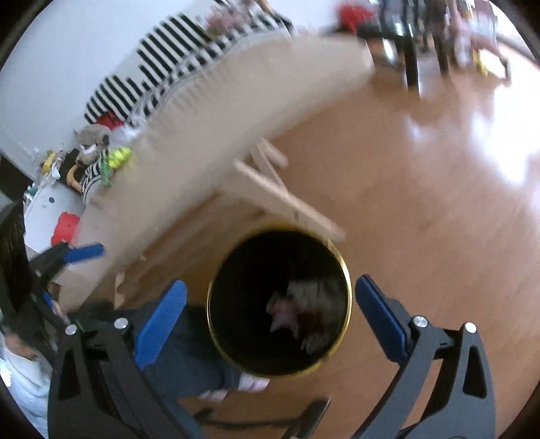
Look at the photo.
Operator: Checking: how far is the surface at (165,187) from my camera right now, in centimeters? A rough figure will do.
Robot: 22 cm.
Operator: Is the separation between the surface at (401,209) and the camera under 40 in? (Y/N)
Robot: Y.
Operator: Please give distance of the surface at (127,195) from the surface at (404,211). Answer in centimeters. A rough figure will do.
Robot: 70 cm.
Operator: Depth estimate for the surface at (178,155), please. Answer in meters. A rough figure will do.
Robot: 0.25 m.
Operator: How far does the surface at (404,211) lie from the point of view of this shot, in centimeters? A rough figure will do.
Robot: 54 cm.
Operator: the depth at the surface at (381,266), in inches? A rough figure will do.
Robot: 20 in.
